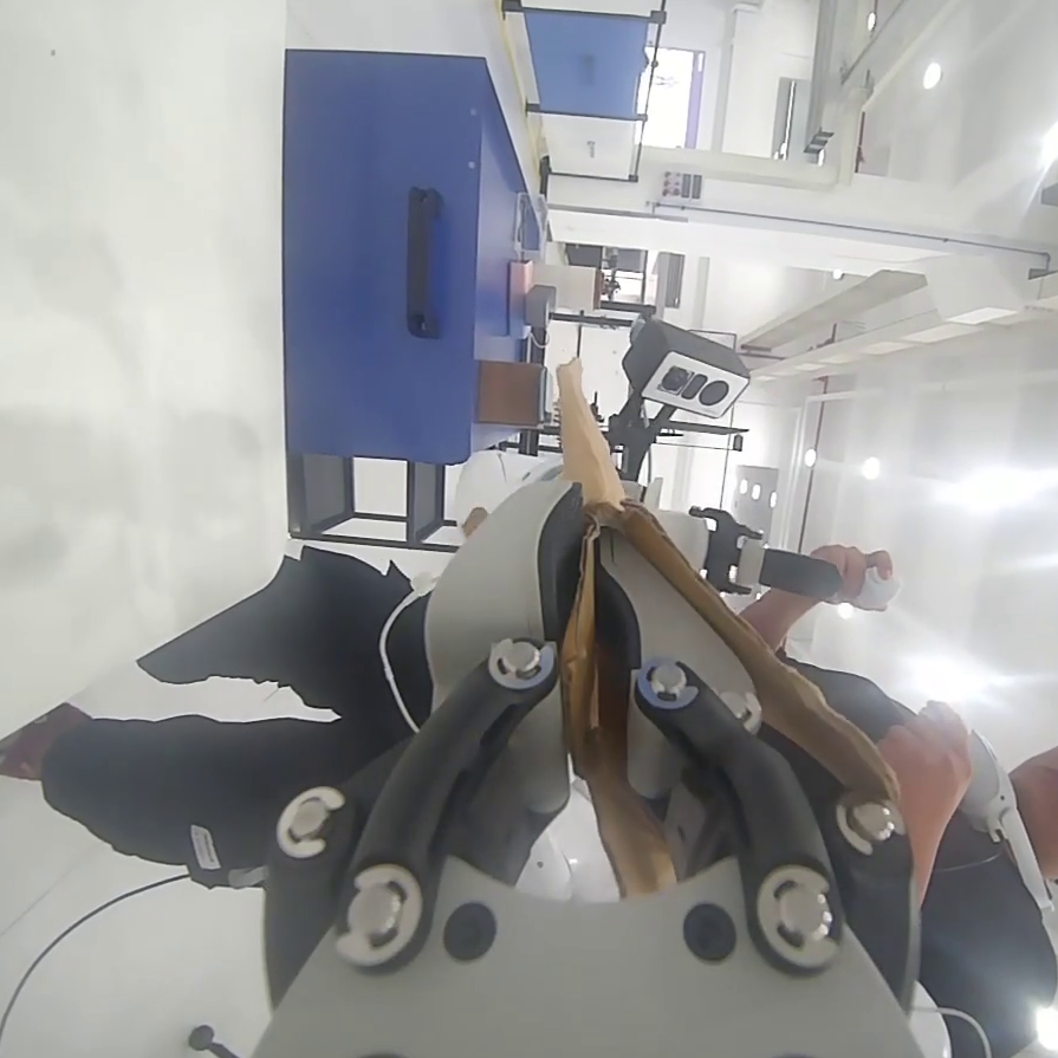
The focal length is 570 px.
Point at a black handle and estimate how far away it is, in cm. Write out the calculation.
Location: (422, 200)
Edges: (422, 337), (424, 188)
Size in the image = √((424 - 422)² + (337 - 188)²) = 149 px
Real size ≈ 14.1 cm
Depth = focal length · real size / size in the image = 570 · 14.1 / 149 = 53.9 cm
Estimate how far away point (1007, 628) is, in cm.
487.6
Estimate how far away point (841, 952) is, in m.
0.059
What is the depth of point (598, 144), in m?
5.354
